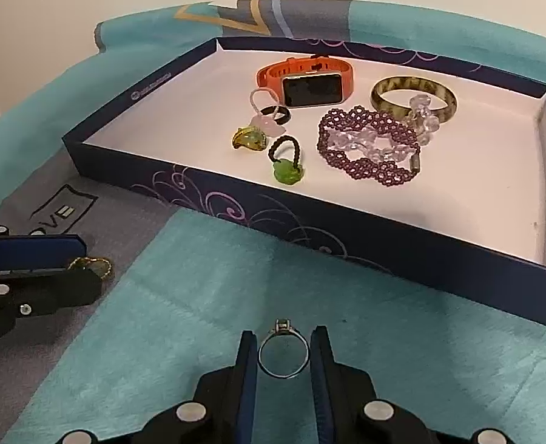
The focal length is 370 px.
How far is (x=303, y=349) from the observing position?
13.0cm

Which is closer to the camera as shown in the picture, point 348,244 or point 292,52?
point 348,244

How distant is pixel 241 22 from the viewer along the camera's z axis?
405 millimetres

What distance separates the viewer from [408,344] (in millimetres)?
126

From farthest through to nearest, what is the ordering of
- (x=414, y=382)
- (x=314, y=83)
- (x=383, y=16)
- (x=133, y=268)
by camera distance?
1. (x=383, y=16)
2. (x=314, y=83)
3. (x=133, y=268)
4. (x=414, y=382)

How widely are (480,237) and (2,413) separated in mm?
240

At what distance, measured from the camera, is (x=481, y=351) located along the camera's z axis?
11.7 cm

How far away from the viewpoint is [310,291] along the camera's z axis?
0.491 ft

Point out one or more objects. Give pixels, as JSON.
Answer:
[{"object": "silver ring", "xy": [282, 353]}]

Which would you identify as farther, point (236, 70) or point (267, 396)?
point (236, 70)

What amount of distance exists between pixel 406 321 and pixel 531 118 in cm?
20.3

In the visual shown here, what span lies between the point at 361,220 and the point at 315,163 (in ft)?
0.263

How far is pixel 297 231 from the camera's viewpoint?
0.526ft

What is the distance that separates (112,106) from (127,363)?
196mm

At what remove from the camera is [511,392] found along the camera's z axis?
103 mm

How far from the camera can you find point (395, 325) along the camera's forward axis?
0.435ft

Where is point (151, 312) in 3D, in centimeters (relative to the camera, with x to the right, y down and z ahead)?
(-5.4, 3.9, 15.3)

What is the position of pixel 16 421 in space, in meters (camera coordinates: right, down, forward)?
(-0.116, 0.085, 0.118)
